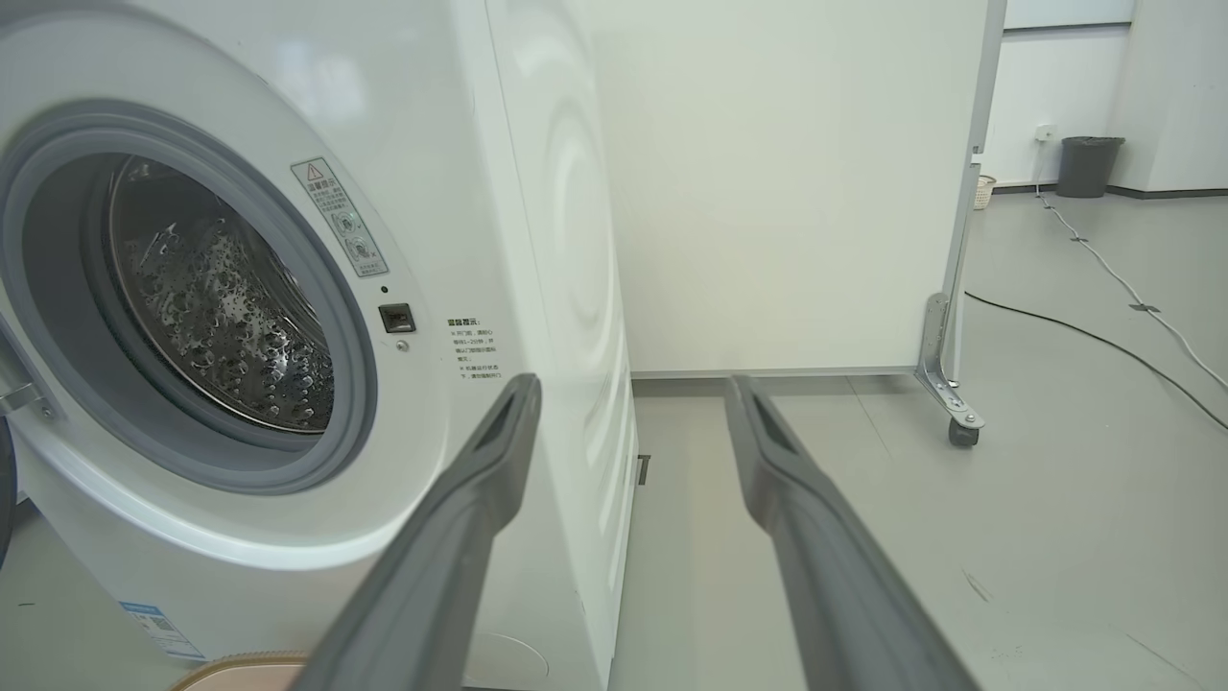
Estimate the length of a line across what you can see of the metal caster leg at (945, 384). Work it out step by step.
Real size ≈ 26.5 cm
Endpoints: (925, 313), (963, 446)
Size in the image = sqrt((963 - 925)^2 + (446 - 313)^2) = 138 px
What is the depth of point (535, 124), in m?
0.352
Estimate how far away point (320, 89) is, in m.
0.265
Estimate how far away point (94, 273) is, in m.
0.432
